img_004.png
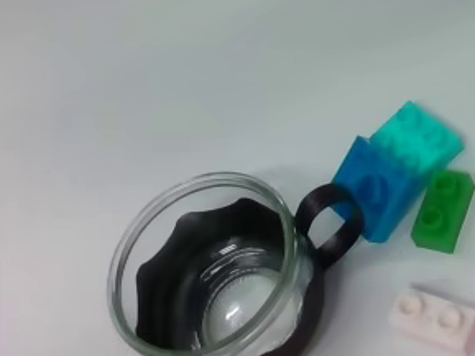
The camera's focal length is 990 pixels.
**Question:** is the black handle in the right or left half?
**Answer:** right

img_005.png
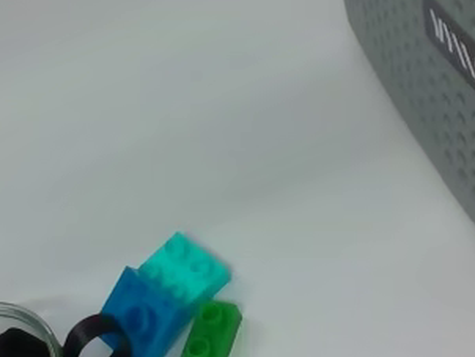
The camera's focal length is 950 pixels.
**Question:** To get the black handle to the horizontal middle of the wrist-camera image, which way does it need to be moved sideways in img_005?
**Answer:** right

